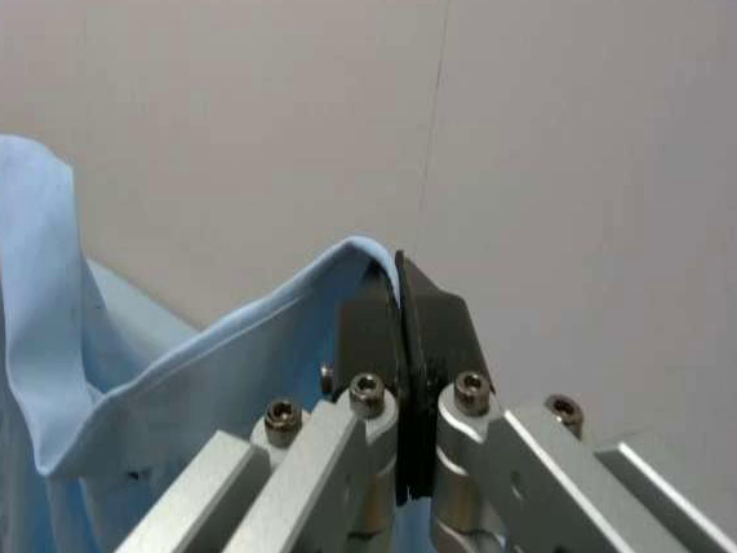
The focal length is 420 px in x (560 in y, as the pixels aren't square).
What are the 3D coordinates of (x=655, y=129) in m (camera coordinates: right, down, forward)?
(0.373, -0.143, 0.564)

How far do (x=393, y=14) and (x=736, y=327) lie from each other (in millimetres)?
608

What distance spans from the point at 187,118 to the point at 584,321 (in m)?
0.984

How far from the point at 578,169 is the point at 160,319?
1.037 meters

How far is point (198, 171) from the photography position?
3.583 ft

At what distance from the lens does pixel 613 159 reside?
59.2cm

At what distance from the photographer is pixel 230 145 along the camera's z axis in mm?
1010

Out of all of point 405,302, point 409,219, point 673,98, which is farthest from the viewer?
point 409,219

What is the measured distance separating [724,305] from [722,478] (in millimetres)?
173

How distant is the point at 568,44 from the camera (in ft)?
1.986

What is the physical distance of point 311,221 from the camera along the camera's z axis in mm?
900

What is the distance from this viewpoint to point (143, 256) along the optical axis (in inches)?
50.82

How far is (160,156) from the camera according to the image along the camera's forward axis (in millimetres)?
1177

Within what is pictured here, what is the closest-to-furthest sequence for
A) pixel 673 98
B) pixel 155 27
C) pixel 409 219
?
pixel 673 98
pixel 409 219
pixel 155 27

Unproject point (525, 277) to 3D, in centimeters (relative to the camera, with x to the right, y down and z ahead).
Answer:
(24.7, 0.1, 67.4)

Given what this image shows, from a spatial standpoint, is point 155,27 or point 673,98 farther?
point 155,27

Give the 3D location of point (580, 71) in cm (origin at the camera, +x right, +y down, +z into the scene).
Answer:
(29.4, -21.4, 60.1)

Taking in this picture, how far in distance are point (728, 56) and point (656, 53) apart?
0.071 metres

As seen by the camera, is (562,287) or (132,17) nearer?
(562,287)

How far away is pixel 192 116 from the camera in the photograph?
1075mm

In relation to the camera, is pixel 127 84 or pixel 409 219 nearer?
pixel 409 219

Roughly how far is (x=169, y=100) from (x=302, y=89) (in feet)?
1.569

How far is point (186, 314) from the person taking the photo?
47.39 inches
